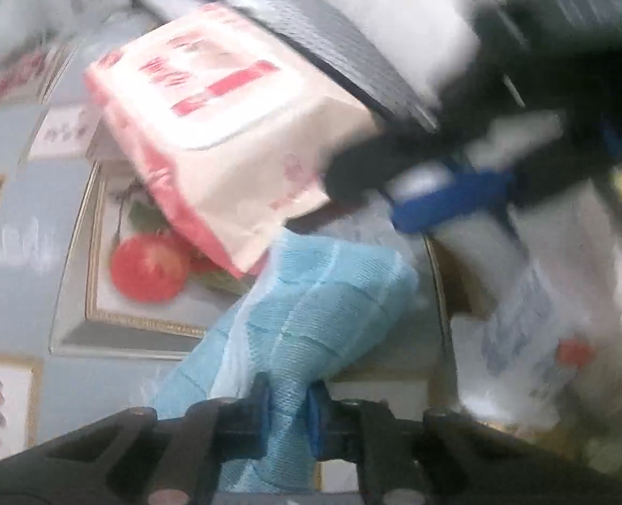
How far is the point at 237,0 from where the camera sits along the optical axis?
0.973ft

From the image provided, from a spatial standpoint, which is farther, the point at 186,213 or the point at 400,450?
the point at 186,213

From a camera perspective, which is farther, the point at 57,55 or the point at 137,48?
the point at 57,55

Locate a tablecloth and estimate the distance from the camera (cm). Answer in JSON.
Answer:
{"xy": [16, 246], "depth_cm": 20.7}

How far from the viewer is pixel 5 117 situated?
266 mm

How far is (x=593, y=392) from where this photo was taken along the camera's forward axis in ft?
0.554

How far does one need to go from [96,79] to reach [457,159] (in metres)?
0.224

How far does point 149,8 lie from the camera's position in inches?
13.83

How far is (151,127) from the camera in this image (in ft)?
0.612

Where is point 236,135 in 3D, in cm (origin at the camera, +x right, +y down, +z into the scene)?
(-3.5, -5.6, 18.4)

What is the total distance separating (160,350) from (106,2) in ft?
4.802

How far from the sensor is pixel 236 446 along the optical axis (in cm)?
8.5

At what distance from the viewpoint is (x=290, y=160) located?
0.197 meters

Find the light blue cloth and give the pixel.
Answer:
(316, 300)

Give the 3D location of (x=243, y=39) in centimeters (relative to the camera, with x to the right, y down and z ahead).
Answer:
(-3.9, -13.1, 21.8)

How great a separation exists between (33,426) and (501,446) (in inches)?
8.23

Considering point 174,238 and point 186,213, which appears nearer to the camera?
point 186,213

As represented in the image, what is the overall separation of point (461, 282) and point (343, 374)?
3.46 inches

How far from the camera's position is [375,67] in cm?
26.3
